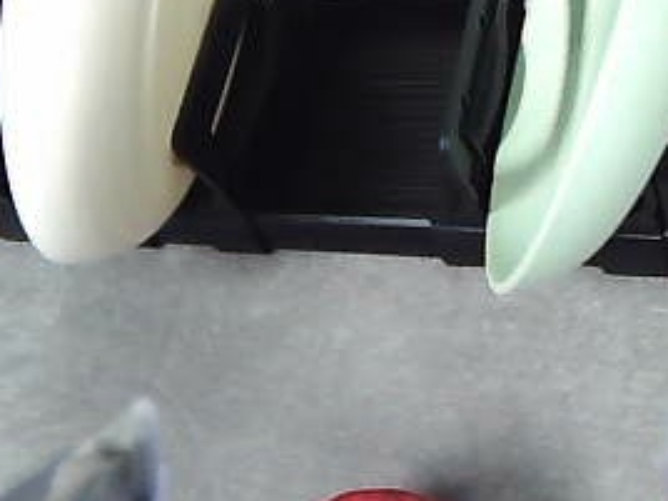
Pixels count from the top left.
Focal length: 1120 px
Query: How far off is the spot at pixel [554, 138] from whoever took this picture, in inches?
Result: Its depth is about 15.4 inches.
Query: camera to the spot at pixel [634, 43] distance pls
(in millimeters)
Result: I'd say 231 millimeters.
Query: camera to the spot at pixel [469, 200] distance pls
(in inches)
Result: I'd estimate 15.1 inches.
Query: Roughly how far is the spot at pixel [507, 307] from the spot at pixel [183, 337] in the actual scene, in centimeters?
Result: Estimated: 13.4 centimeters.
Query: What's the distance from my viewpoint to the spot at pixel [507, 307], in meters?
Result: Roughly 0.393 meters.
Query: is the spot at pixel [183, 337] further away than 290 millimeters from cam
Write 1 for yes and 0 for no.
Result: 1
